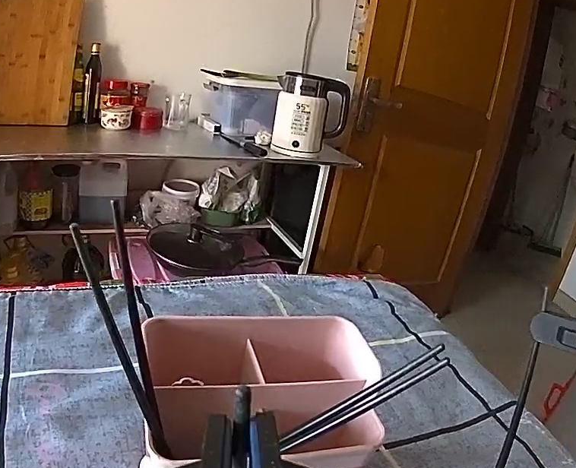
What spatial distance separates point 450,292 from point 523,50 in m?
1.156

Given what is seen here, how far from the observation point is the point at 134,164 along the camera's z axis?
5.050 feet

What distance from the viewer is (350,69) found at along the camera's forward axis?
1.795 metres

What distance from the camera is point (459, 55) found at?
5.082 feet

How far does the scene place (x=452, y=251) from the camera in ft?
6.481

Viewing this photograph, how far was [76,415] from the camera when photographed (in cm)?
35.1

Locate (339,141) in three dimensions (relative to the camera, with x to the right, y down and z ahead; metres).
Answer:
(0.170, -0.305, 1.518)

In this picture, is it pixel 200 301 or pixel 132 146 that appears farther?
pixel 132 146

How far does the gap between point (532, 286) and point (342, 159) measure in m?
2.164

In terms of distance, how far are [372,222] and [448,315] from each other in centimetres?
83.3

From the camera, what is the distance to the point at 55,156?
40.23 inches

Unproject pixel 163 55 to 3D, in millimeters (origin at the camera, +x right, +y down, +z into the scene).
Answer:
(-400, -618, 1468)

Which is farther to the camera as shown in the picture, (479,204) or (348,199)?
(479,204)

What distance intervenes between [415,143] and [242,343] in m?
1.459

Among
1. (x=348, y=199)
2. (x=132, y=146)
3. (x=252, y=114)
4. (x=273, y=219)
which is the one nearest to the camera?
(x=132, y=146)

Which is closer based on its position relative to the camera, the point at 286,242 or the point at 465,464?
the point at 465,464

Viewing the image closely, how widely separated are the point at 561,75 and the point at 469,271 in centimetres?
190.3

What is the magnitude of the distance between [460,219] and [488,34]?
78.6 cm

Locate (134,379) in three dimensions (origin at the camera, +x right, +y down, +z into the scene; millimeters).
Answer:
(-82, 77, 231)

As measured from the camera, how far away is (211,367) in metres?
0.312

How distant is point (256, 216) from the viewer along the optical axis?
5.551ft

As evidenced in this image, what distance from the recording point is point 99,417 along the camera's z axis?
1.168 ft

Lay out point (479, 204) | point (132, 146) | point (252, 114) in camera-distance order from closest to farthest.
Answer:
point (132, 146)
point (252, 114)
point (479, 204)
